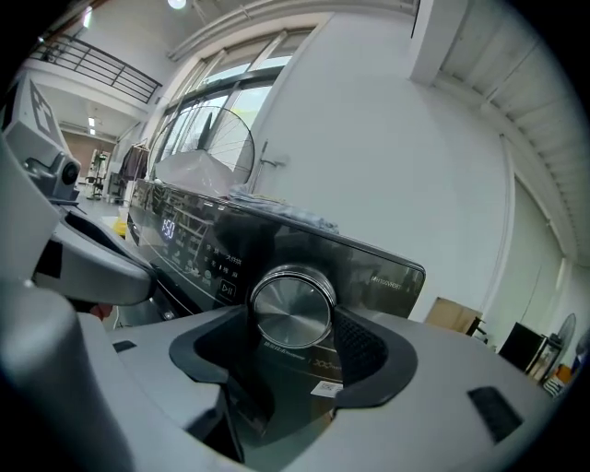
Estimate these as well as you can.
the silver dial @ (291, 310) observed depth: 9cm
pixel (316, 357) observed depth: 10cm
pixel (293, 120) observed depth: 85cm
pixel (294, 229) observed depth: 11cm
